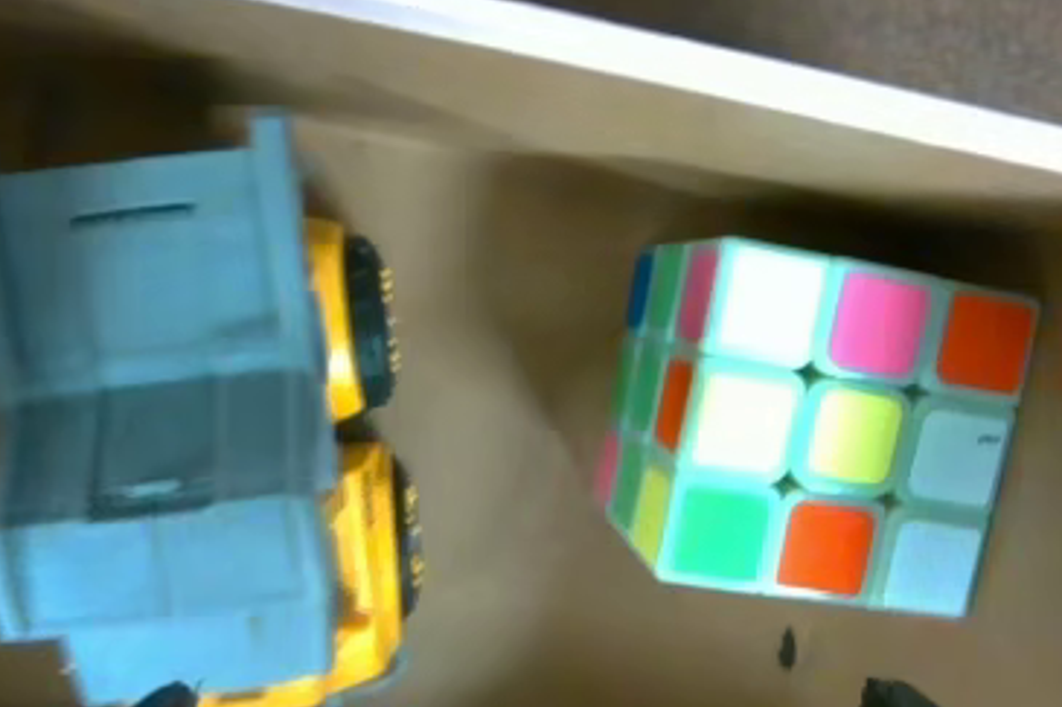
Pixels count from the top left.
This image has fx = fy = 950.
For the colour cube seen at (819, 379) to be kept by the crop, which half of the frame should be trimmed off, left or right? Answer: left
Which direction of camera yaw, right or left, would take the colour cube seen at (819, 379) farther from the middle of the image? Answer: left
